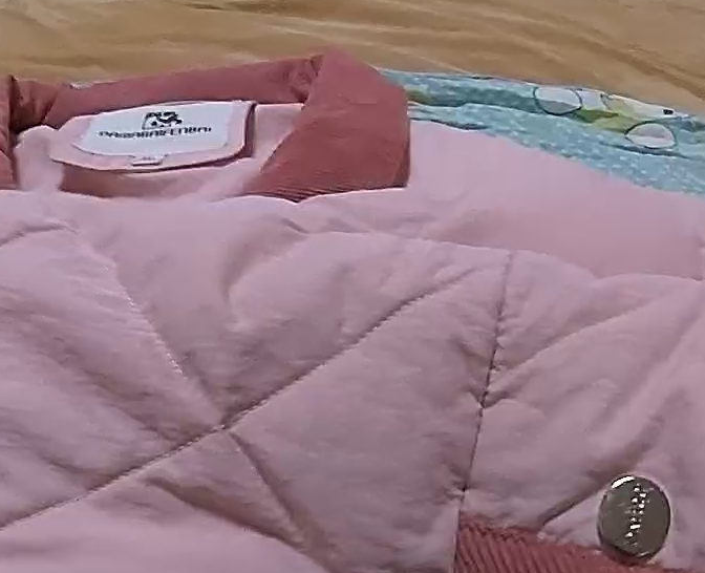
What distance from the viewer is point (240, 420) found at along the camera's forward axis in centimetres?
11.0

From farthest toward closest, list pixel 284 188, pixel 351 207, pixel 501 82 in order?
pixel 501 82
pixel 284 188
pixel 351 207

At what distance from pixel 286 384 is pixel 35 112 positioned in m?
0.26

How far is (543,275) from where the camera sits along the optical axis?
5.00 inches

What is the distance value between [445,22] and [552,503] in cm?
43.5

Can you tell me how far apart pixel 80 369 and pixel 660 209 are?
17.7 cm

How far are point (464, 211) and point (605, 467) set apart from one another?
0.307 ft

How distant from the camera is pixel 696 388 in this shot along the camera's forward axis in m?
0.11

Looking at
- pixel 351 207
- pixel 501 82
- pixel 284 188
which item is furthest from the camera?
pixel 501 82

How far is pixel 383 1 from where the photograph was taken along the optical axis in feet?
1.65

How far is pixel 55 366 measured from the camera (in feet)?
0.37

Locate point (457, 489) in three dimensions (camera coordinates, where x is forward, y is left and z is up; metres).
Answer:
(0.108, -0.019, -0.034)

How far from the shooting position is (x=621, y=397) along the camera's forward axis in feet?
0.36

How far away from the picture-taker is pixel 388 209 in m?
0.18

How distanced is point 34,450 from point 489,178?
0.664ft

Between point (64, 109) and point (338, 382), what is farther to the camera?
point (64, 109)

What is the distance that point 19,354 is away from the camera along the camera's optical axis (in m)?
0.12

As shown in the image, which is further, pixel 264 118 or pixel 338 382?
pixel 264 118

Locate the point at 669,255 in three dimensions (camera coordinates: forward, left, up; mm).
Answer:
(173, -94, 14)

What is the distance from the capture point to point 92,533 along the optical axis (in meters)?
0.10

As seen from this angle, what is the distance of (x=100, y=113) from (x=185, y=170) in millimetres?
84

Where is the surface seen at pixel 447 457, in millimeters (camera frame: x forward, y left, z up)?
(109, -17, -29)
